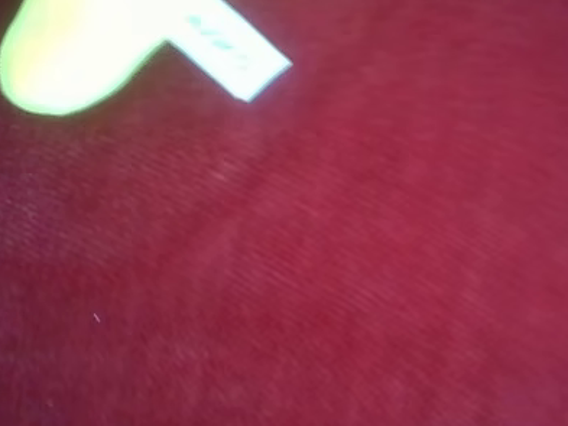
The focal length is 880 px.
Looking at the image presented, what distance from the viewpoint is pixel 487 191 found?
326mm

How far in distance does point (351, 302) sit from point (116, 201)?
0.092 metres

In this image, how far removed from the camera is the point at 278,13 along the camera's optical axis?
0.319m

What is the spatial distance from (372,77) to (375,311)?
8.6 centimetres

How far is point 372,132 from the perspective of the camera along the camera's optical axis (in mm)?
322

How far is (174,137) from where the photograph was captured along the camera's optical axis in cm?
31.7

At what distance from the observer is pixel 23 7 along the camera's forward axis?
28.6cm

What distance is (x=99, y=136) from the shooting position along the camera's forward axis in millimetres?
315

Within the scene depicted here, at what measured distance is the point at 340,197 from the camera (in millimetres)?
322

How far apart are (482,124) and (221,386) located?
5.31 inches

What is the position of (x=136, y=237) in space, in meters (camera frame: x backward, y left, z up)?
(-0.317, 0.052, -0.009)

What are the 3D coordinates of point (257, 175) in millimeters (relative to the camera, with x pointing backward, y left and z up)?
(-320, 9, 14)

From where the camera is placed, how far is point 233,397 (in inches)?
12.67

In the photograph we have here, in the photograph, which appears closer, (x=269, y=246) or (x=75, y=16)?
(x=75, y=16)

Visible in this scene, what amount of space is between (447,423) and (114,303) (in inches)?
5.10

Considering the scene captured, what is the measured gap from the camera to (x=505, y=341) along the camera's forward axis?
32.8 centimetres

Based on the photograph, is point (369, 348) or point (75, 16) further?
point (369, 348)

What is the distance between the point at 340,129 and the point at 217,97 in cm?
4.6

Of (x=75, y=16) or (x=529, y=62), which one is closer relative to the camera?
(x=75, y=16)

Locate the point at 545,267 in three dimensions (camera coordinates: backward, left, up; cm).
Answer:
(-32.8, -9.8, -2.1)

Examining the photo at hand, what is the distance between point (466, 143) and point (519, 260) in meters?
0.048
